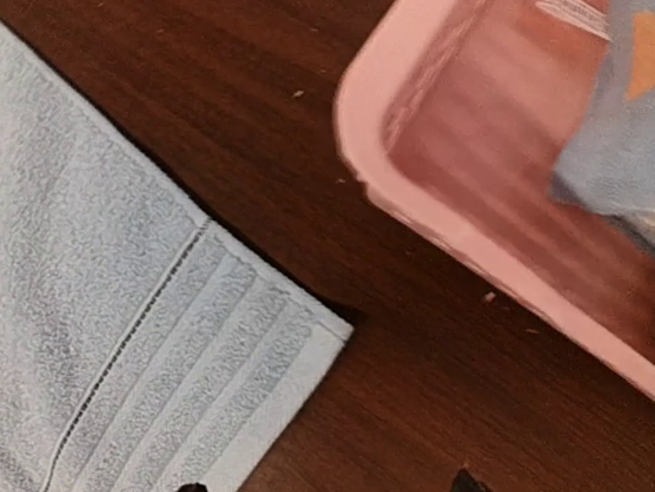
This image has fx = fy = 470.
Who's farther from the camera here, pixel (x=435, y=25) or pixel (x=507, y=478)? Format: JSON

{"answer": "pixel (x=507, y=478)"}

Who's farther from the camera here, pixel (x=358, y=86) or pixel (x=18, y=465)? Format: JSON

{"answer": "pixel (x=18, y=465)"}

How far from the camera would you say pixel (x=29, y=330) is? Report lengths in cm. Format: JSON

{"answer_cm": 17.1}

